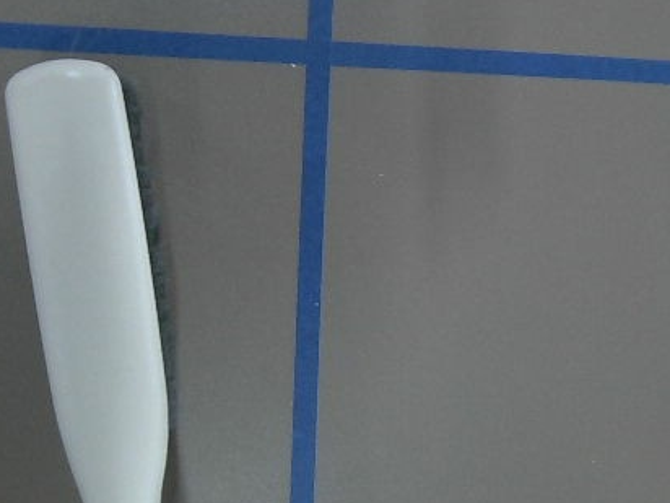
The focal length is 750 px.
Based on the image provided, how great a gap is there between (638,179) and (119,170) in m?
0.219

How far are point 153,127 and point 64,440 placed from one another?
0.128m

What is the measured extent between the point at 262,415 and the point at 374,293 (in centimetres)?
7.0

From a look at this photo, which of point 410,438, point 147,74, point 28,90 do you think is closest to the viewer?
point 28,90

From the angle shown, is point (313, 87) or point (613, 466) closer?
point (313, 87)

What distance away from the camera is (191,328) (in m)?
0.312

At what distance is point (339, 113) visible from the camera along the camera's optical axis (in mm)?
312

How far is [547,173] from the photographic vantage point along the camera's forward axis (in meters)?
0.325

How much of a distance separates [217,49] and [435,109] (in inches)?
3.68

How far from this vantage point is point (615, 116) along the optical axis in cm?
32.7

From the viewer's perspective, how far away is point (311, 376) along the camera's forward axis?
31.7cm

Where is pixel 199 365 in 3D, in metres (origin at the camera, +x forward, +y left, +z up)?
(0.313, 0.057, -0.048)

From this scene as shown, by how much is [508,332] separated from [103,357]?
0.552ft

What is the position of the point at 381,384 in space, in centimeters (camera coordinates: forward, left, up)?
(32.1, -2.0, -5.7)

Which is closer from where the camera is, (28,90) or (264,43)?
(28,90)

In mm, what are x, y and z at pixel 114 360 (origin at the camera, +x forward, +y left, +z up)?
(285, 84, -42)

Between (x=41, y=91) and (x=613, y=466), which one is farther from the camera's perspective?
(x=613, y=466)

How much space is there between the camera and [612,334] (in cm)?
33.2

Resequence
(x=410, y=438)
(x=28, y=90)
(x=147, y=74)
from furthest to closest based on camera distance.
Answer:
(x=410, y=438) > (x=147, y=74) > (x=28, y=90)

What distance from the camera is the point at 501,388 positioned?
12.88 inches

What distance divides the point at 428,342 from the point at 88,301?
140 millimetres

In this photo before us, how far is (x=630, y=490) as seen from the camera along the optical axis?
337 mm

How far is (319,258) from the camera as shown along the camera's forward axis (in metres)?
0.315
